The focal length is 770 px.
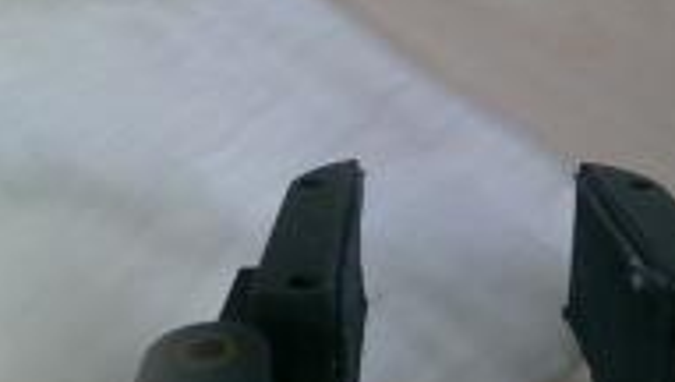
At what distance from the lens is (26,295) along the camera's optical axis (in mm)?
158

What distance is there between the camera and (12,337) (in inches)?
6.05

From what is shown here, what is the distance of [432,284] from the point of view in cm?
14.1

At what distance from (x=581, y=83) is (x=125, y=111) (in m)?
0.099

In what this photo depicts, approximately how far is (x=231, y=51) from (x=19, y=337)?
0.074m

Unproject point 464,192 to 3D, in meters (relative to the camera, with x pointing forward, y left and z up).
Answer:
(0.148, -0.025, 0.000)

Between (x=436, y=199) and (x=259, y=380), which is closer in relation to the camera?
(x=259, y=380)

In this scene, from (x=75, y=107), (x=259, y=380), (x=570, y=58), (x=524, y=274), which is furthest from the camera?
(x=75, y=107)

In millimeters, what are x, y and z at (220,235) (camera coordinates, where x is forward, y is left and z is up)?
(155, 23, -9)

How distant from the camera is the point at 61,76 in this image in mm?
184

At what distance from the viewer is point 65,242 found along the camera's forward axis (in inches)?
6.37

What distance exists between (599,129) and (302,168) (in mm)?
60

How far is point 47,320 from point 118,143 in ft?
0.132

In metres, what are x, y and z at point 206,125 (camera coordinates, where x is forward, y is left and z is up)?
(0.168, 0.028, 0.014)

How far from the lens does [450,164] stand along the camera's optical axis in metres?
0.152

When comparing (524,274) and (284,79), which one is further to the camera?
(284,79)

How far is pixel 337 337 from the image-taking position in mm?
74

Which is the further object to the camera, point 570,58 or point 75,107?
point 75,107

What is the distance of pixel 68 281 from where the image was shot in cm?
15.7

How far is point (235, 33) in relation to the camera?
17.9 cm

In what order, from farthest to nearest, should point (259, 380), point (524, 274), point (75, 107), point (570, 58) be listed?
point (75, 107)
point (570, 58)
point (524, 274)
point (259, 380)

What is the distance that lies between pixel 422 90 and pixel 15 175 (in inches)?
3.55
